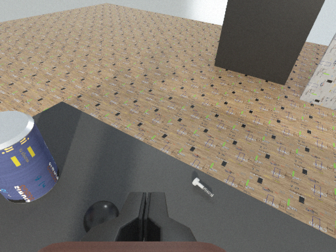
<question>How much should the claw move across and up or down to aim at the ball? Answer in a sentence.</question>
<answer>Translate 6.3 centimeters left and 6.4 centimeters down.</answer>
<question>How far in front of the end effector tip, along its axis, is the bolt? Answer in a sentence.</question>
<answer>The bolt is 15.9 centimeters ahead.</answer>
<question>How much left-right adjustment before the fingers are lined up with the bolt? Tell me briefly.</question>
<answer>Just about 6.8 centimeters right.</answer>
